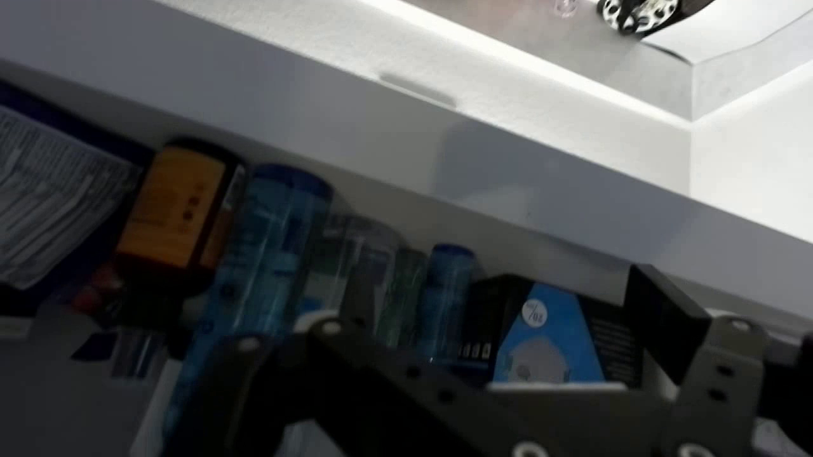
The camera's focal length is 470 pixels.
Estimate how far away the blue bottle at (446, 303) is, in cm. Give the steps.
Real size ~ 3.0 cm
Edge pixels: (421, 298), (464, 307)
Size in the image = sqrt((464 - 421)**2 + (307 - 298)**2) = 44 px
Distance = focal length * real size / size in the image = 470 * 3.0 / 44 = 32.0 cm
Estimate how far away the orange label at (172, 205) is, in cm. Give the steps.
Real size ~ 5.8 cm
Edge pixels: (151, 259), (194, 151)
Size in the image = sqrt((194 - 151)**2 + (259 - 151)**2) = 116 px
Distance = focal length * real size / size in the image = 470 * 5.8 / 116 = 23.5 cm
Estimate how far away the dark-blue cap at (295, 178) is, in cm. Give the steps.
Real size ~ 4.3 cm
Edge pixels: (256, 167), (333, 190)
Size in the image = sqrt((333 - 256)**2 + (190 - 167)**2) = 80 px
Distance = focal length * real size / size in the image = 470 * 4.3 / 80 = 25.3 cm
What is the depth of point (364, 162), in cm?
24.8
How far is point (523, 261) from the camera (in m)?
0.327
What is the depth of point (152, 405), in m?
0.282
